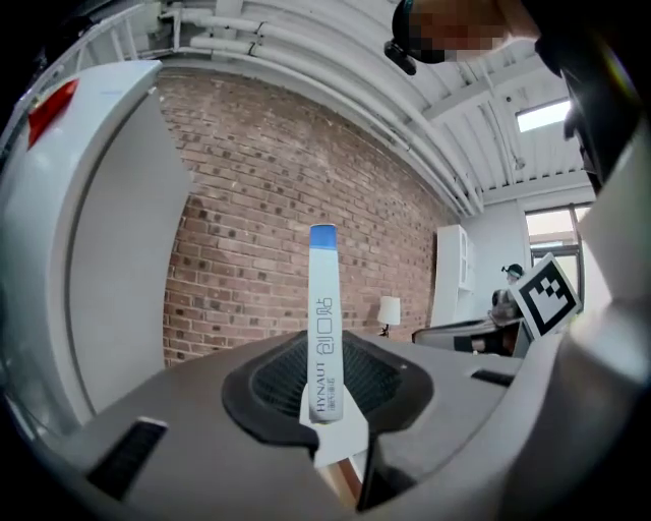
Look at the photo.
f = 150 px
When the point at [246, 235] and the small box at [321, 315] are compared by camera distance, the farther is the point at [246, 235].
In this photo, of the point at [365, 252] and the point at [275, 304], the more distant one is the point at [365, 252].
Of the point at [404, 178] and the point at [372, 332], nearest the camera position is the point at [372, 332].
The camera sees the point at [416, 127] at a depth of 40.0 inches.
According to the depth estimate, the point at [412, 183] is 56.9 inches from the camera.
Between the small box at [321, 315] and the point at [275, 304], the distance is 28.9 inches.
